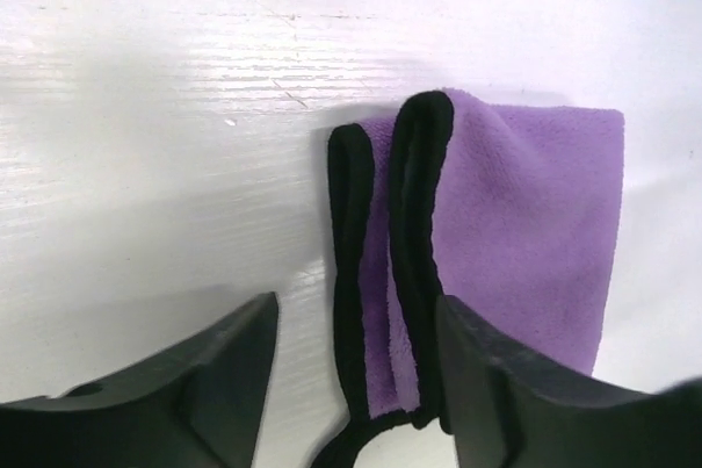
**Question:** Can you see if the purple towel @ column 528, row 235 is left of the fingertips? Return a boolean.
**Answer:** false

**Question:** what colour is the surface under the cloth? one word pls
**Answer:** White

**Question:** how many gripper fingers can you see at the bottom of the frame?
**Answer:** two fingers

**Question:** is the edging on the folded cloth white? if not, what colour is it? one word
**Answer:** Black

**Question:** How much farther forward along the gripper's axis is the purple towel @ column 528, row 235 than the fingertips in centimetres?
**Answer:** 4.4 centimetres

